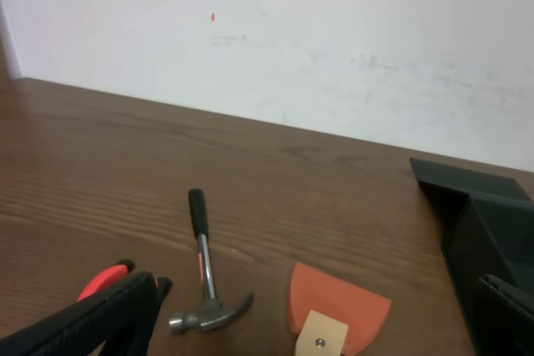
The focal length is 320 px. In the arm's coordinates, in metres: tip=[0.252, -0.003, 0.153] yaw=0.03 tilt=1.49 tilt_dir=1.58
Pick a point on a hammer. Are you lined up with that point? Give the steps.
Hammer: pixel (204, 267)
Going straight down, the gripper lands: below the picture
Error right in the picture ≈ -0.073 m
Error up in the picture ≈ 0.142 m
Picture right, in the arm's axes = (cos(yaw), sin(yaw)) = (cos(0.03), sin(0.03)) = (1.000, 0.030)
Picture up, in the arm's axes = (-sin(yaw), cos(yaw)) = (-0.030, 1.000)
Move = error right × picture right + error up × picture up = -0.073 × (1.000, 0.030) + 0.142 × (-0.030, 1.000) = (-0.077, 0.140) m
New position = tip + move = (0.252, -0.003) + (-0.077, 0.140) = (0.175, 0.137) m
Length of the move = √((-0.077)² + 0.140²) = 0.160 m
Lined up (within 0.02 m)? 0.160 ≥ 0.02, so no
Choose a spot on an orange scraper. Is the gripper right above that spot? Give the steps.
Orange scraper: pixel (333, 311)
Going straight down, the gripper lands: below the picture
Error right in the picture ≈ 0.045 m
Error up in the picture ≈ 0.111 m
Picture right, in the arm's axes = (cos(yaw), sin(yaw)) = (cos(0.03), sin(0.03)) = (1.000, 0.030)
Picture up, in the arm's axes = (-sin(yaw), cos(yaw)) = (-0.030, 1.000)
Move = error right × picture right + error up × picture up = 0.045 × (1.000, 0.030) + 0.111 × (-0.030, 1.000) = (0.042, 0.112) m
New position = tip + move = (0.252, -0.003) + (0.042, 0.112) = (0.294, 0.109) m
Length of the move = √(0.042² + 0.112²) = 0.120 m
Lined up (within 0.02 m)? 0.120 ≥ 0.02, so no
